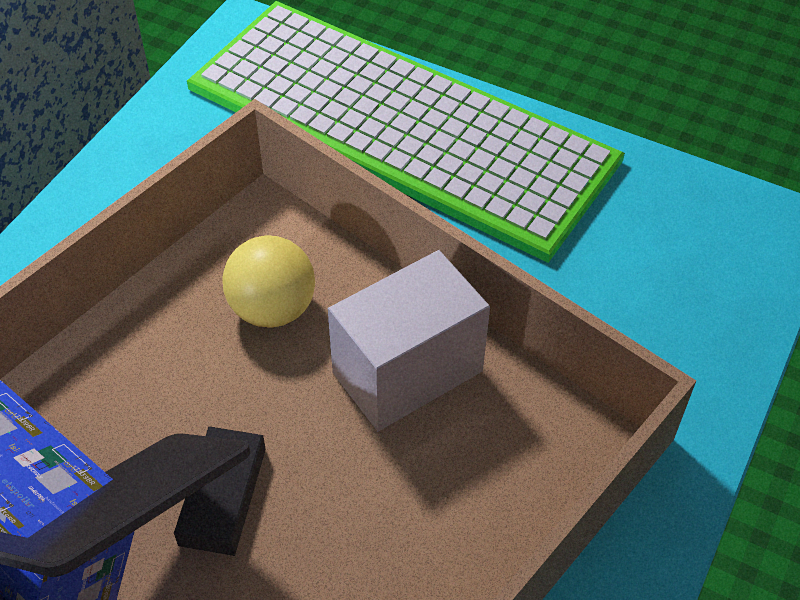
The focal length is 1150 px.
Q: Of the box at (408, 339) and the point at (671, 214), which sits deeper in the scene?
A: The point at (671, 214) is further away.
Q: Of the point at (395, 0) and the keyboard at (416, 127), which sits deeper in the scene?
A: The point at (395, 0) is further away.
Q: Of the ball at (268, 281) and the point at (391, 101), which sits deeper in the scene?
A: The point at (391, 101) is further away.
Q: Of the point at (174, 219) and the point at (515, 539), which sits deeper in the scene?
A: The point at (174, 219) is further away.
